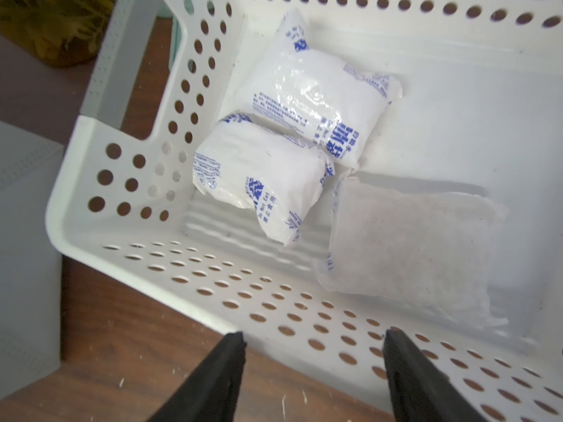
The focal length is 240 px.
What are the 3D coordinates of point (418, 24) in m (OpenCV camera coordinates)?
(0.106, -0.135, 0.174)

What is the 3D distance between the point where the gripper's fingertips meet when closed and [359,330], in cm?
4.5

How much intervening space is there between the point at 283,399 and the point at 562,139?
265mm

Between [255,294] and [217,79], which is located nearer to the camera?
[255,294]

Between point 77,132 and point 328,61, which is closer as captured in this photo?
point 77,132

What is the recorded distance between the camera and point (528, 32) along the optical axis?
149mm

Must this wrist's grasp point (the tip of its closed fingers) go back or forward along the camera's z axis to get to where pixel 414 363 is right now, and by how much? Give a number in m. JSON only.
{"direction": "back", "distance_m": 0.024}

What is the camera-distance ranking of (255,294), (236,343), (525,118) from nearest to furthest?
1. (236,343)
2. (255,294)
3. (525,118)

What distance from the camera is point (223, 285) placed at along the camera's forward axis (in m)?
0.14

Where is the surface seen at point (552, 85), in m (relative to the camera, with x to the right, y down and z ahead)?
(0.199, -0.086, 0.155)

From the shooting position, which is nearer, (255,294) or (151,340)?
(255,294)

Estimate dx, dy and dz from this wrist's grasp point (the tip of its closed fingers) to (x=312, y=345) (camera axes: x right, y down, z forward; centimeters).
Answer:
(0.4, 0.2, 0.6)

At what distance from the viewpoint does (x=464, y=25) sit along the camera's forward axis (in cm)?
16.1

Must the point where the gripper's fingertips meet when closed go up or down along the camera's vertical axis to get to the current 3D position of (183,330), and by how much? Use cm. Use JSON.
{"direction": "down", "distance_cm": 4.0}

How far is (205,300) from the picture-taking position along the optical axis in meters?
0.12

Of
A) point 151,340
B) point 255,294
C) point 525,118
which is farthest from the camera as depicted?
point 151,340

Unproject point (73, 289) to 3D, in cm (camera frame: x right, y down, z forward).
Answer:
(-18.8, 6.7, 23.4)

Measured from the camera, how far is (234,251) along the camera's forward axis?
191 millimetres

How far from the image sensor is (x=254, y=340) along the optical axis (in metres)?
0.10

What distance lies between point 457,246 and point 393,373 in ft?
0.34

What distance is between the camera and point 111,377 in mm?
209

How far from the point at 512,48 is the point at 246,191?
0.720 ft

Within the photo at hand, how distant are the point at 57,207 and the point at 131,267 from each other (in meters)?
0.05

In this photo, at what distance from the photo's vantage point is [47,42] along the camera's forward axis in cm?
26.5

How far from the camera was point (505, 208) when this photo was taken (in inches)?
5.60

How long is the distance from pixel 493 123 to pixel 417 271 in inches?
4.60

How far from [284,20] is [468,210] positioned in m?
0.18
